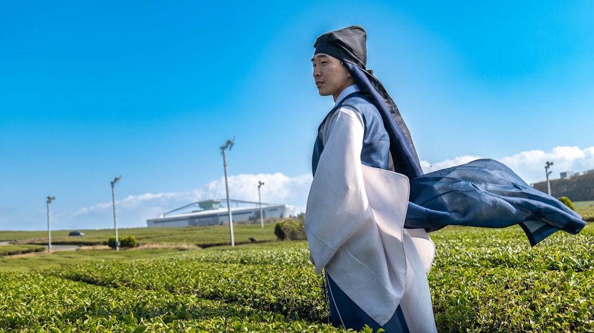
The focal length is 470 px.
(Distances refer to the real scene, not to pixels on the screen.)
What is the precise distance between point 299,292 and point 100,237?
163 ft

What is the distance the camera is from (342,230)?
2.33 m

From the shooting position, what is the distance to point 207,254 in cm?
1295

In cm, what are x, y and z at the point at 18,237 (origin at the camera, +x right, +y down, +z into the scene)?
(-3322, 851, 5622)

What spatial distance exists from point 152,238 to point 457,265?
40.9m

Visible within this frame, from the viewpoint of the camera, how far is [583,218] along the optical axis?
57.9 ft

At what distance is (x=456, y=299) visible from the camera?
3.18 metres

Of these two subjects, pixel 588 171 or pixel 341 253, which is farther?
pixel 588 171

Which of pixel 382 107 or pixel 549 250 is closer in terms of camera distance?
pixel 382 107

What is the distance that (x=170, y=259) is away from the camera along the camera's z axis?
39.2ft

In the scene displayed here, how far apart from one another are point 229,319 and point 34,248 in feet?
111

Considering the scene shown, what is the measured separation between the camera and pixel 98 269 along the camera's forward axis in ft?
30.2

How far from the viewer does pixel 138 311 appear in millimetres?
3506

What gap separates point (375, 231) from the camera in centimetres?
236

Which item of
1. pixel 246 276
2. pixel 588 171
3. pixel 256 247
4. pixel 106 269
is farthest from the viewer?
pixel 588 171

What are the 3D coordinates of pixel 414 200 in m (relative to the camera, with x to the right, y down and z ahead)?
(0.63, 0.18, 2.54)

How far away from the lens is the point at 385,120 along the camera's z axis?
9.13 ft

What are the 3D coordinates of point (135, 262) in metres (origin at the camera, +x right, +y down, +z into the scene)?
(-3.68, 2.18, 10.72)

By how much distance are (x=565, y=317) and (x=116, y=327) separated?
245cm

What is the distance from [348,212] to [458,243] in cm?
725

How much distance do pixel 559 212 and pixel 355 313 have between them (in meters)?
1.18

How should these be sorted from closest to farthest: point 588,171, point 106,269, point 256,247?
point 106,269, point 256,247, point 588,171

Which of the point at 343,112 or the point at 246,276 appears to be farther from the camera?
the point at 246,276
